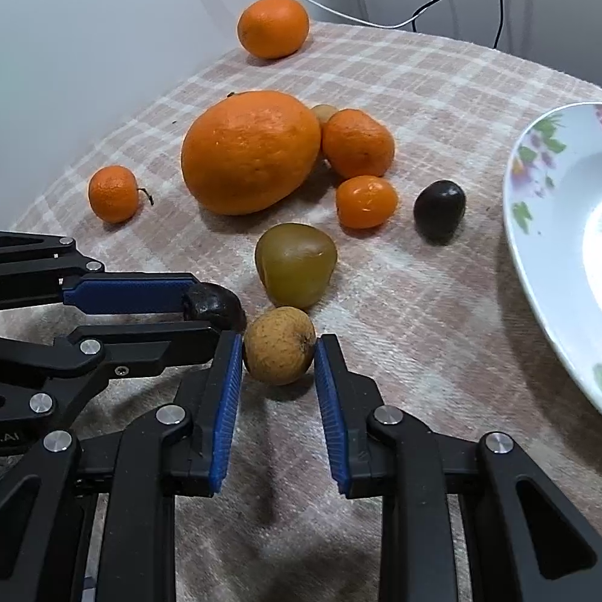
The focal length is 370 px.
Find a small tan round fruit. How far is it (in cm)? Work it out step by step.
Position in the image: (278, 338)
Opposite edges: (279, 307), (279, 385)
Apparent size = 385 - 307 = 78 px
Actual size ≈ 2.7 cm
Distance = focal length × actual size / apparent size = 370 × 2.7 / 78 = 12.8 cm
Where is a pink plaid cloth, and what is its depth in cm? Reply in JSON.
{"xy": [275, 559], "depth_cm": 9.2}
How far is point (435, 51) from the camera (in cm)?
26.2
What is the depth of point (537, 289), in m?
0.095
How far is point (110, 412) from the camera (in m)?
0.145
